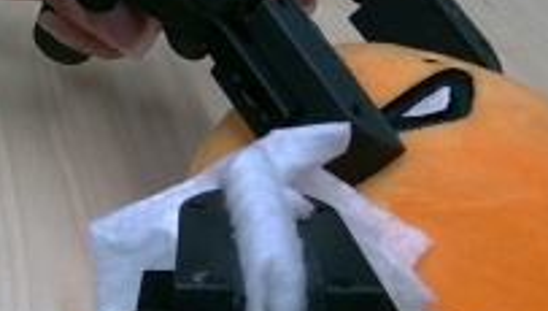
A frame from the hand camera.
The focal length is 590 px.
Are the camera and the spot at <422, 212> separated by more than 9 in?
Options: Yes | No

No

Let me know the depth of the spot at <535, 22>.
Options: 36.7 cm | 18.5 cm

36.7 cm

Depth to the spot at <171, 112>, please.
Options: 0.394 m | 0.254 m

0.254 m

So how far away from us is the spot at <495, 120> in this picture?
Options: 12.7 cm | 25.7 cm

12.7 cm

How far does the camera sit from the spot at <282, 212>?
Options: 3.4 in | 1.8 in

3.4 in

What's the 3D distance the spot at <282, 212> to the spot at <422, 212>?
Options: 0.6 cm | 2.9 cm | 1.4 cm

2.9 cm

